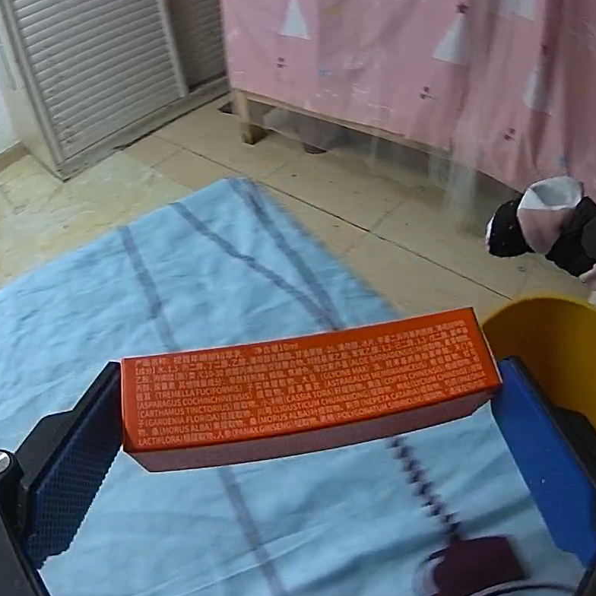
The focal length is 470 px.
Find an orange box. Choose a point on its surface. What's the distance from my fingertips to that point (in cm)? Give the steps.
Where the fingertips would meet: at (309, 362), depth ≈ 13.1 cm
Orange box: at (242, 404), depth ≈ 9.8 cm
Forward = object depth - fingertip depth = 9.8 - 13.1 = -3.3 cm
Right of the fingertips ≈ -1.5 cm
Down from the fingertips ≈ 0.1 cm
Total distance = sqrt(forward^2 + right^2 + down^2) = sqrt((-3.3)^2 + (-1.5)^2 + 0.1^2) = 3.6 cm
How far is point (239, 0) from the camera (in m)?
1.530
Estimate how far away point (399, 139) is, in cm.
139.8
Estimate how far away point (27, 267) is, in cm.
149.4
